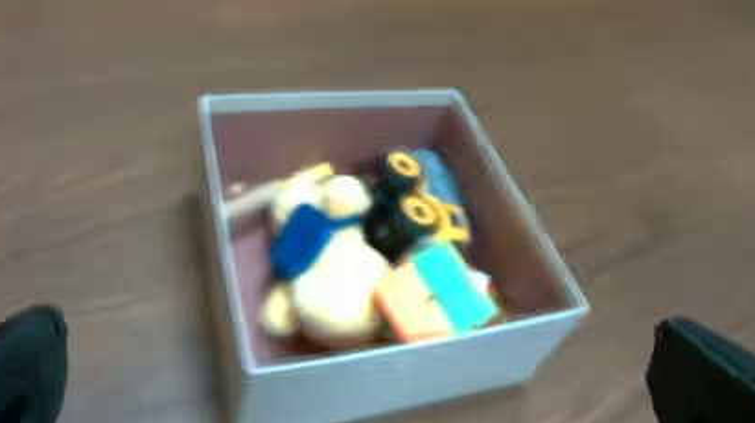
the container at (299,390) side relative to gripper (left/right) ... left
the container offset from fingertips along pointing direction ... 13.4 cm
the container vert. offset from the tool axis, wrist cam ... down: 17.3 cm
